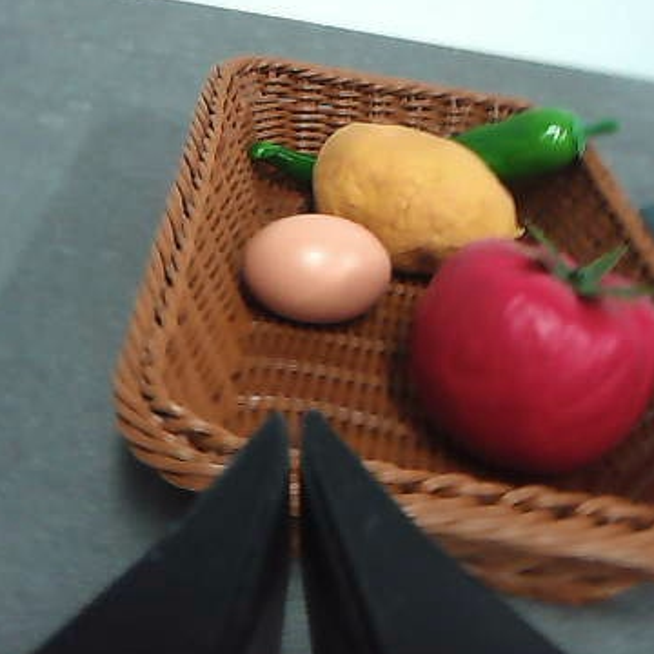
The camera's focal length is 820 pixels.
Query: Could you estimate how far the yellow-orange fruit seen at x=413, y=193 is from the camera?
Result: About 34.5 centimeters.
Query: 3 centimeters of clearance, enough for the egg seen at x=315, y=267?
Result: No.
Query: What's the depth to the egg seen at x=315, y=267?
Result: About 31.2 centimeters.
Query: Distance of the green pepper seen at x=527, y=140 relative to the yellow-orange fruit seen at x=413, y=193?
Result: About 8.7 centimeters.
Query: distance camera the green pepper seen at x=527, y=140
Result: About 39.8 centimeters.
